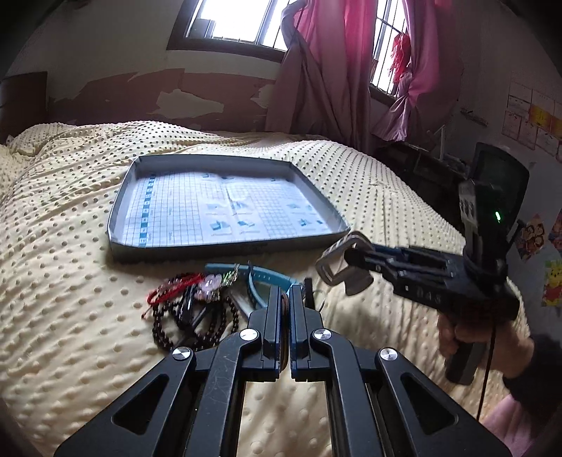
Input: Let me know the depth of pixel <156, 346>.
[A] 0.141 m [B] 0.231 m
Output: A
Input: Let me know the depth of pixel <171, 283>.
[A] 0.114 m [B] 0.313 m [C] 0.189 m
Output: C
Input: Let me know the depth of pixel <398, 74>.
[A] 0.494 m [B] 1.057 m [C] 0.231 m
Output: B
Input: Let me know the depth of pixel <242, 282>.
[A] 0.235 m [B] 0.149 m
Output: A
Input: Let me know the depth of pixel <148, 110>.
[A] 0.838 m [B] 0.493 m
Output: A
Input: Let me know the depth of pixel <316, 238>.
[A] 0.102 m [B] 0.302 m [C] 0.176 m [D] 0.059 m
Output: B
